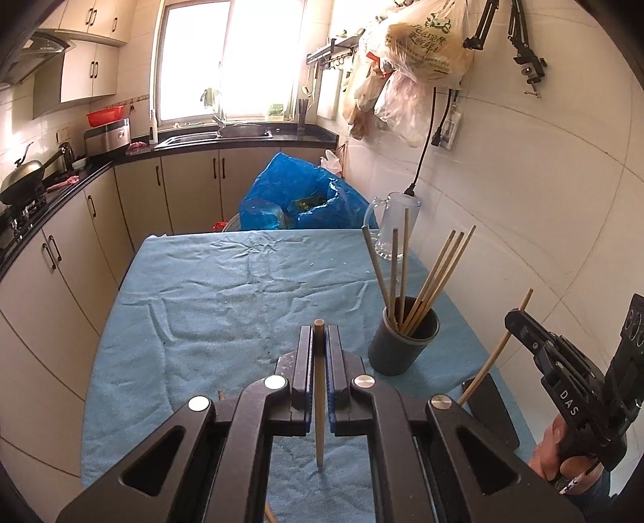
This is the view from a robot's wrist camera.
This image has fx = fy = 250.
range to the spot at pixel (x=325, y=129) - 154 centimetres
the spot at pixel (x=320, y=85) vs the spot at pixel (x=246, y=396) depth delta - 135 centimetres
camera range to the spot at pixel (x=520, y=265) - 41 centimetres
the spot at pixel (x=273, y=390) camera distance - 7 centimetres
